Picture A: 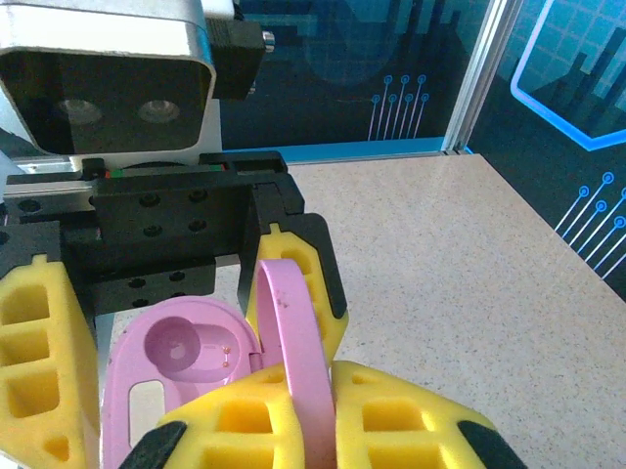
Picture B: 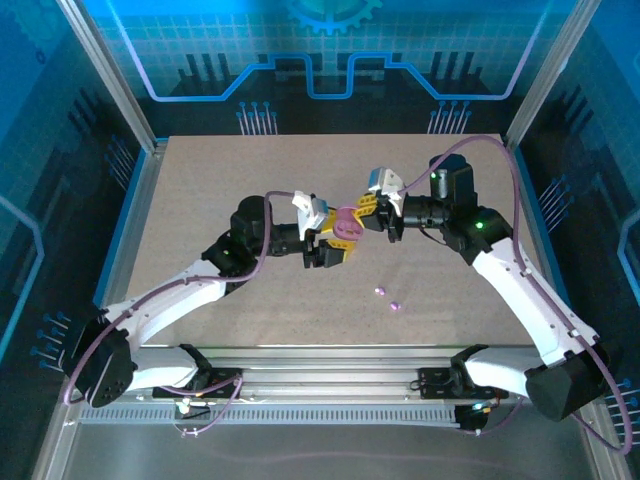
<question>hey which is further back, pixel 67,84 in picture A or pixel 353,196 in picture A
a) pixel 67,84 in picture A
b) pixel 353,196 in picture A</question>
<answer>b</answer>
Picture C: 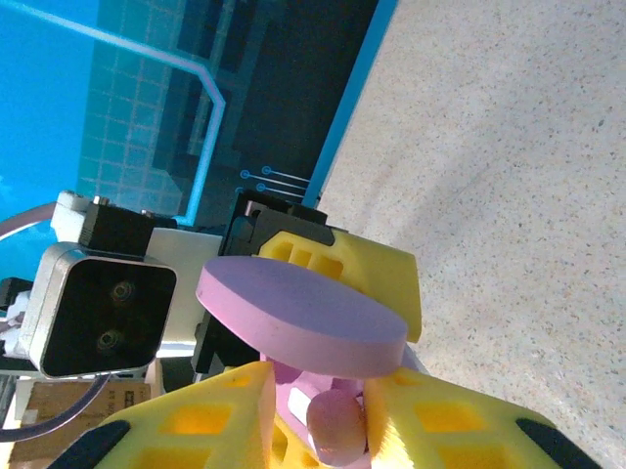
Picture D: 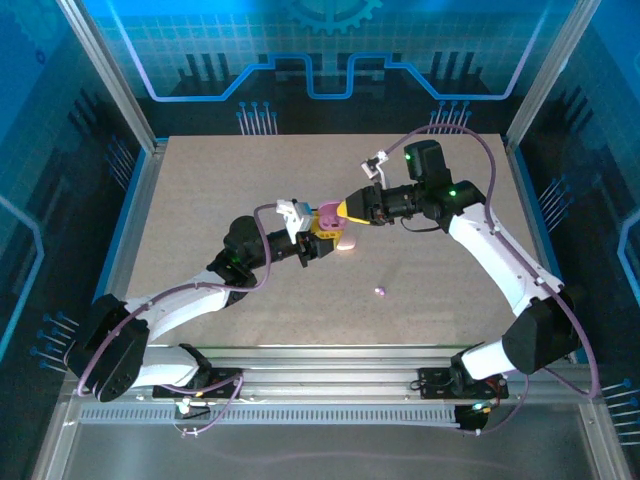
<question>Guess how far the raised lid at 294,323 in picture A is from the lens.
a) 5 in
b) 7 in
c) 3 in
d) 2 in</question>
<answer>c</answer>
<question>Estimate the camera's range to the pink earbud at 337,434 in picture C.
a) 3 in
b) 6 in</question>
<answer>a</answer>
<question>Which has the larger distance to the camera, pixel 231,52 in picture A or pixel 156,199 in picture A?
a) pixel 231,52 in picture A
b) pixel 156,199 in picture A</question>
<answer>b</answer>
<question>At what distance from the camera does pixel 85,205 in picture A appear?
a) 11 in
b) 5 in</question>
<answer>b</answer>
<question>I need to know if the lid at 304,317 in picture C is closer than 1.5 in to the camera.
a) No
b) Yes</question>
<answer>a</answer>
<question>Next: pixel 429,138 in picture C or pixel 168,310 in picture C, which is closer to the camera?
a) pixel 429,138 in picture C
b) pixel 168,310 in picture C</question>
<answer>b</answer>
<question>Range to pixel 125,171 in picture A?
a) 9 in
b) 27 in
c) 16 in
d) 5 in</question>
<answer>d</answer>
